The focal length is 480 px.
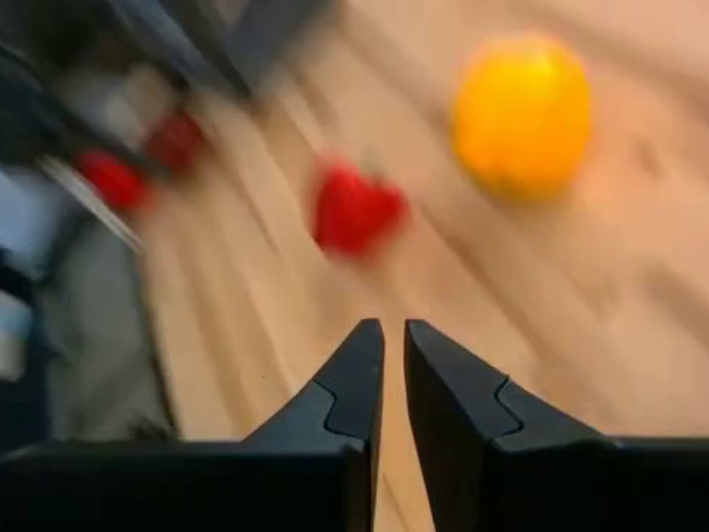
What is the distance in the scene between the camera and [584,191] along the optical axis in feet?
0.893

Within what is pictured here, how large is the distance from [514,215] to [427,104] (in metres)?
0.110

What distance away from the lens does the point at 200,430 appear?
1.274 feet

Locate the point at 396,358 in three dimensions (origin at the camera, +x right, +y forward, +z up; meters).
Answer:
(0.027, 0.311, -0.060)

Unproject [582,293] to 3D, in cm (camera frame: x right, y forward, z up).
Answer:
(12.4, 26.0, -1.5)

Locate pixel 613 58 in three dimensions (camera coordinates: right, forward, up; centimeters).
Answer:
(15.3, 28.1, 12.2)

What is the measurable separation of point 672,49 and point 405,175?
0.170 meters

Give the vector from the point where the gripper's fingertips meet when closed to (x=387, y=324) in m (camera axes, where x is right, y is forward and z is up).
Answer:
(0.011, 0.211, -0.020)

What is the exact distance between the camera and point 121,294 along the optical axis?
0.492m

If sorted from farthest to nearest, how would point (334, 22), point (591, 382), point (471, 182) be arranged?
point (334, 22), point (471, 182), point (591, 382)

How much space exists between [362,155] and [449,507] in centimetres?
31.5

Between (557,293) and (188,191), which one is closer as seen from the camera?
(557,293)

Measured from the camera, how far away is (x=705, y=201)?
0.239 meters

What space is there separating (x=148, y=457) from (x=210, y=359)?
1.265ft

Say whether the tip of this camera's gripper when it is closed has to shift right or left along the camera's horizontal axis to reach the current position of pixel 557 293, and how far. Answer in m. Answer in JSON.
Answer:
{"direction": "right", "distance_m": 0.102}

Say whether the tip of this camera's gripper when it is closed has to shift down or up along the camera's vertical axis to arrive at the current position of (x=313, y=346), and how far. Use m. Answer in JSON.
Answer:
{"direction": "down", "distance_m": 0.039}

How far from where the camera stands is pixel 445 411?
0.241 feet

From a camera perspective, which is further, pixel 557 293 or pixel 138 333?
pixel 138 333

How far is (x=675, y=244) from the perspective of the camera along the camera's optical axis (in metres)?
0.242

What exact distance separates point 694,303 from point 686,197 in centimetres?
5.5

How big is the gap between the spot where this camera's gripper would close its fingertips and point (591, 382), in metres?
0.183

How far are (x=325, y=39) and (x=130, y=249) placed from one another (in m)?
0.287

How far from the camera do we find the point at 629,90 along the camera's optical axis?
0.271 m

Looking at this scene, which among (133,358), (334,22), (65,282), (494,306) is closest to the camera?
(494,306)

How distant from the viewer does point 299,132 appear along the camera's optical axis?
1.340 ft

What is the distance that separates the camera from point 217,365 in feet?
1.293

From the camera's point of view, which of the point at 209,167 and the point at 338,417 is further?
the point at 209,167
